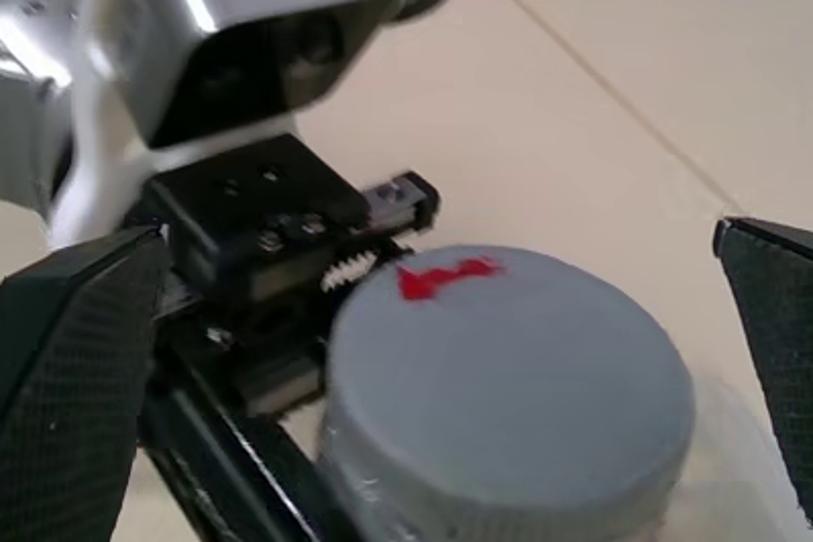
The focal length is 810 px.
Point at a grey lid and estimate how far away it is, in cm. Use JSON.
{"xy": [512, 402], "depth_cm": 9.3}
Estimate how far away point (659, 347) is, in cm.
10.1
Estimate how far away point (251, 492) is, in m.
0.124
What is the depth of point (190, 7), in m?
0.115
